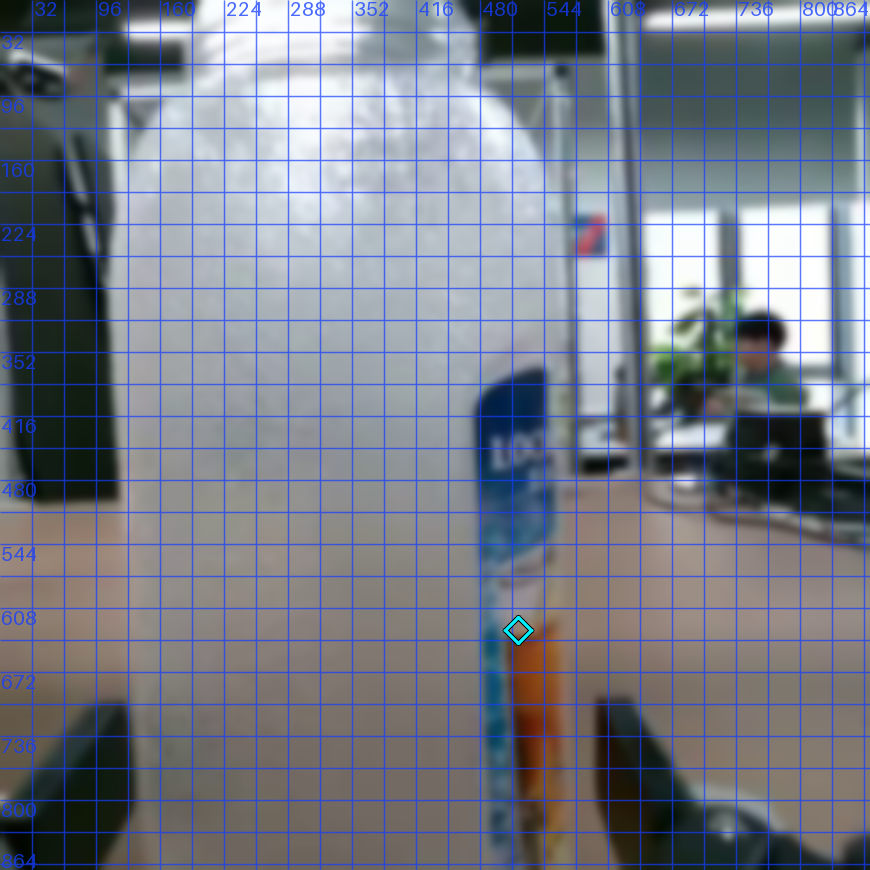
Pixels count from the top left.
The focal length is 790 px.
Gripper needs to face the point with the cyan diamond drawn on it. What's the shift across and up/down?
right by 1.0 inches, up by 0.9 inches
